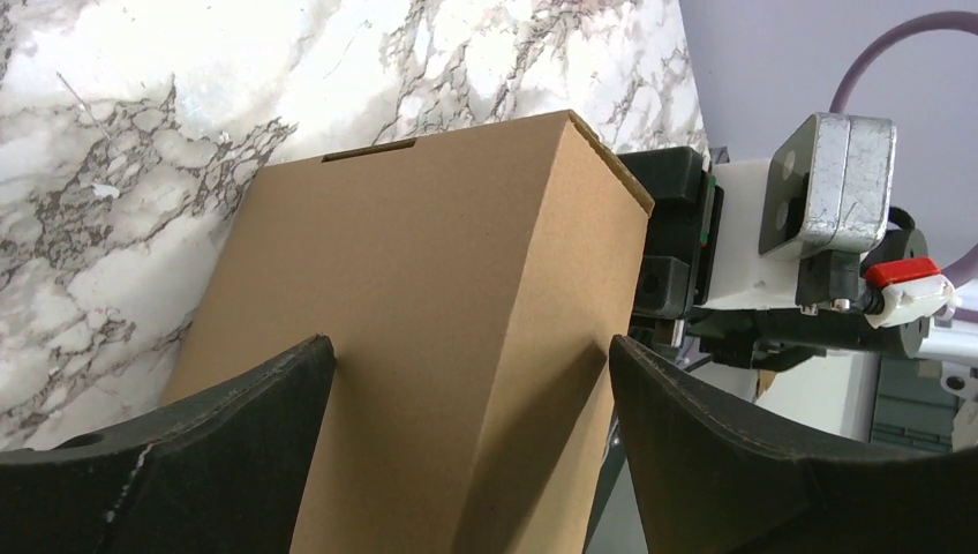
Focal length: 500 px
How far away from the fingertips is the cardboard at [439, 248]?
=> 0.030m.
